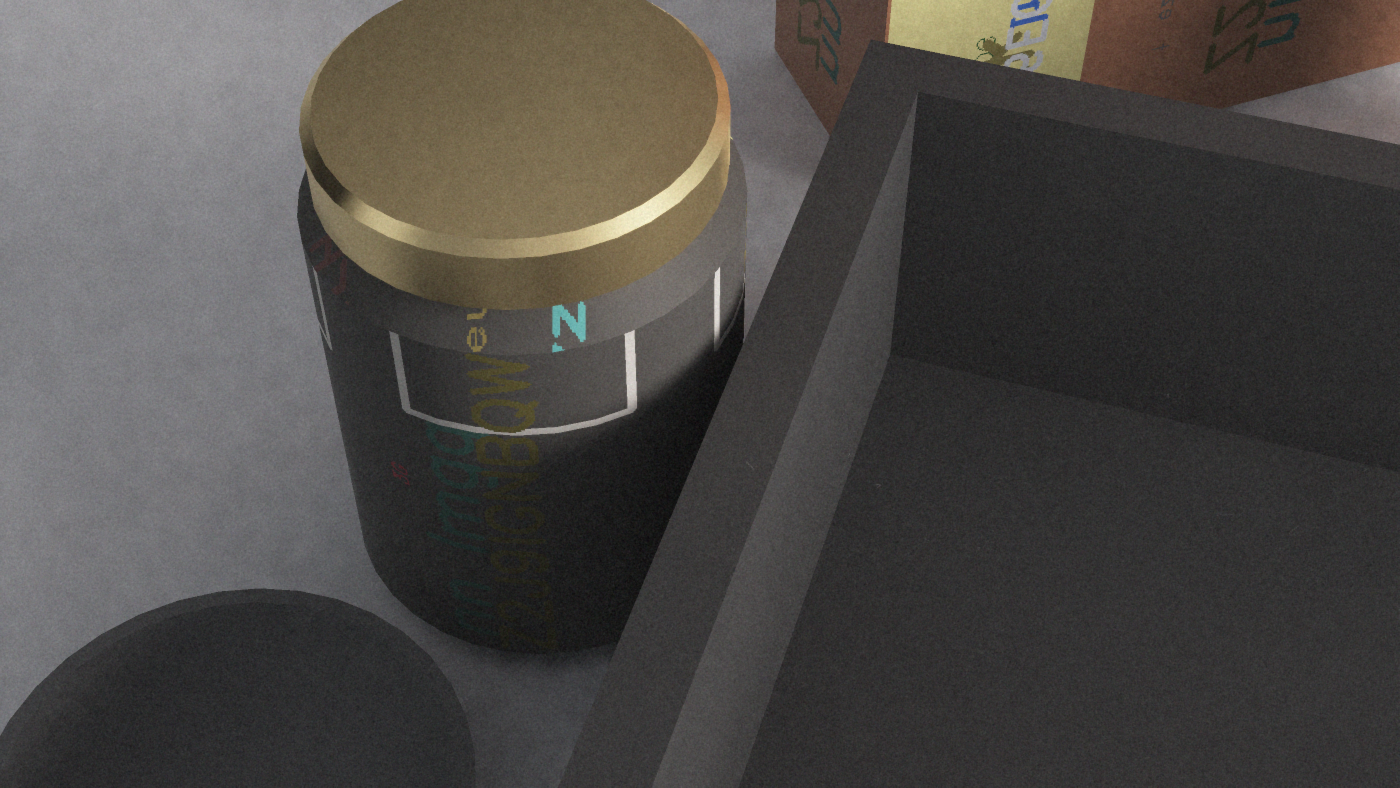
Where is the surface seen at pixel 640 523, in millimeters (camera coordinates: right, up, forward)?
(-10, -23, 348)

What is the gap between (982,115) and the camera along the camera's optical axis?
0.369 meters

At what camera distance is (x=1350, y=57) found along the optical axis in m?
0.483

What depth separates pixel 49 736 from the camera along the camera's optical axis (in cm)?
33.9

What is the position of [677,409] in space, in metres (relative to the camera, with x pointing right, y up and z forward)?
(-0.004, -0.003, 0.333)

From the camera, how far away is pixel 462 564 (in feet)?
1.154

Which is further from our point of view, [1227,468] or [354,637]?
[1227,468]

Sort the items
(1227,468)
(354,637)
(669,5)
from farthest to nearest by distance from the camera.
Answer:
(669,5) > (1227,468) > (354,637)

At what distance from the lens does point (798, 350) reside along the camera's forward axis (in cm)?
32.6

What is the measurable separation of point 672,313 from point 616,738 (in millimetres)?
72

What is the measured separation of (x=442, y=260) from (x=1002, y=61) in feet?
0.608

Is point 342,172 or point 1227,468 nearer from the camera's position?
point 342,172

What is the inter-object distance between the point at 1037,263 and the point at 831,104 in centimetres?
9.3

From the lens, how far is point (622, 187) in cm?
30.4

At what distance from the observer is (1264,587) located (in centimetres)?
38.3

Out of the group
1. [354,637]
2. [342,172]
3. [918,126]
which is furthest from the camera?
[918,126]

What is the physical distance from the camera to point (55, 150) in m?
0.471

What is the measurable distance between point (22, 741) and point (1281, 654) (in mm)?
226

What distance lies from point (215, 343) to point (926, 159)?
0.159 meters

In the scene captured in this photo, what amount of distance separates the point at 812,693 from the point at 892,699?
0.048ft

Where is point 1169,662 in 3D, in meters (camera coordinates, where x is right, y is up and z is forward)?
(0.088, -0.050, 0.371)

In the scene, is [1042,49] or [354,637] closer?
[354,637]

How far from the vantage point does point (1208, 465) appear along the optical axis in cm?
40.3
